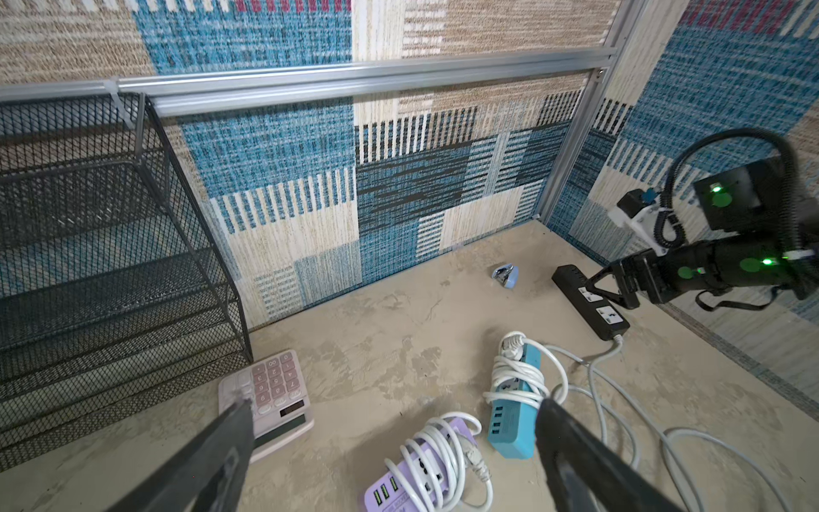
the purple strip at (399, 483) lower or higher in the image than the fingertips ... lower
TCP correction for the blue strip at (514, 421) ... 15 centimetres to the right / 27 centimetres down
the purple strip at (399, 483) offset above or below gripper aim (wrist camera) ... 27 centimetres down
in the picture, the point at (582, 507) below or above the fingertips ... below
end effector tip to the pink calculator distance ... 40 centimetres
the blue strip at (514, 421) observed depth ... 37 centimetres
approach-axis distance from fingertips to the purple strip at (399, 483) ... 11 centimetres
